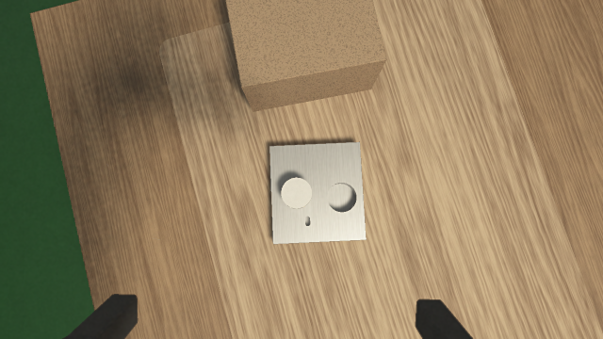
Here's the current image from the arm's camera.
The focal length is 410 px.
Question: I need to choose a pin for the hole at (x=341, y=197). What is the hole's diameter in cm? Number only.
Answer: 3

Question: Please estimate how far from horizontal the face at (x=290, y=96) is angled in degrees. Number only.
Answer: 90

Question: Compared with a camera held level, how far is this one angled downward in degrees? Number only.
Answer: 83

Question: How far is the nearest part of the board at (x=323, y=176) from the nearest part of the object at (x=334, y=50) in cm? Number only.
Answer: 5

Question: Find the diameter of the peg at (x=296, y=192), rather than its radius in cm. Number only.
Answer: 3

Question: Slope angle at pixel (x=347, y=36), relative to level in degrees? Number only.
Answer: 0

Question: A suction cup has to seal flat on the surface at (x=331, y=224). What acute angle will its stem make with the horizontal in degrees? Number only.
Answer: 90

